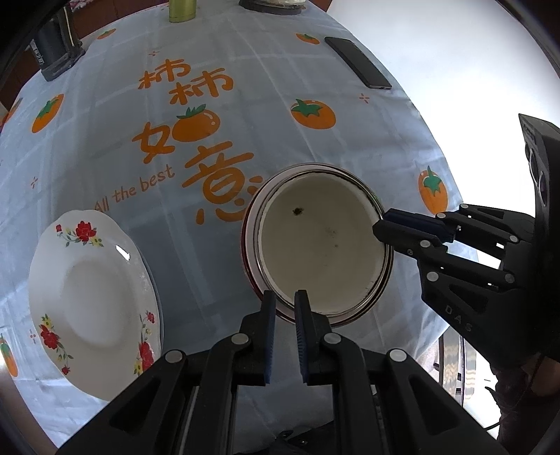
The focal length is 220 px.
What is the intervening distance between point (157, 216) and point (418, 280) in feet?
1.055

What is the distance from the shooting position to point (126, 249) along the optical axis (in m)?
0.137

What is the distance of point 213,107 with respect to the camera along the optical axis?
8.29 inches

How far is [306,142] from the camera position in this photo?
23.2 centimetres

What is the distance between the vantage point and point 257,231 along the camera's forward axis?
133 mm

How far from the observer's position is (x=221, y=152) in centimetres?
20.6

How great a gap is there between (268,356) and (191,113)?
254 mm

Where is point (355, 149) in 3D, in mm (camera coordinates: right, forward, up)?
(94, 249, 118)

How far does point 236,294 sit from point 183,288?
0.166 feet

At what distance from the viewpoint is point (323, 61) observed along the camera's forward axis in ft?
0.883

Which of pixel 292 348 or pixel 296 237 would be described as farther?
pixel 292 348

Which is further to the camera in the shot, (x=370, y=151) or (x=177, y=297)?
(x=370, y=151)

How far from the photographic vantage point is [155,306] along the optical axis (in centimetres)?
13.3

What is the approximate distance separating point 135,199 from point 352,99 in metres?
0.322

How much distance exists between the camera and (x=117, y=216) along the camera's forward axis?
17.1 cm

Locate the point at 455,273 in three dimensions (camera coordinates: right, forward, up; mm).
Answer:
(98, 92, -18)

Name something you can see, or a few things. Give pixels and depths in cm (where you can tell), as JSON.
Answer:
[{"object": "cream enamel bowl", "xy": [322, 238], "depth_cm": 18.1}, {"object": "black phone", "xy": [356, 61]}]
